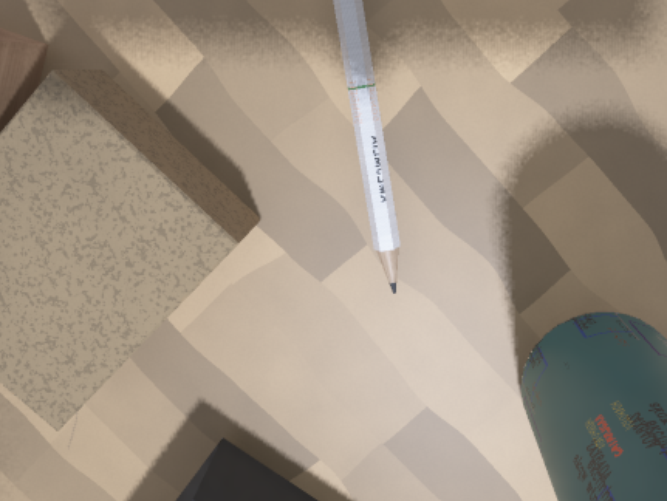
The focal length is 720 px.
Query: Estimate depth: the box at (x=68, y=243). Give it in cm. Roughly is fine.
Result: 21cm
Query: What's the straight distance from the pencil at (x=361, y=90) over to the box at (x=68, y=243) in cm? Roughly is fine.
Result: 10cm
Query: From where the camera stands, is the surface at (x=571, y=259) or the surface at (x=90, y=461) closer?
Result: the surface at (x=571, y=259)
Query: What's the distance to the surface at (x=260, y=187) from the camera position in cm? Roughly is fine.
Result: 24cm
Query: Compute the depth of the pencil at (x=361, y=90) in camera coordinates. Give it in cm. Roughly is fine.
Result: 22cm
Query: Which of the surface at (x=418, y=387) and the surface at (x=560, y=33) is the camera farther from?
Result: the surface at (x=418, y=387)
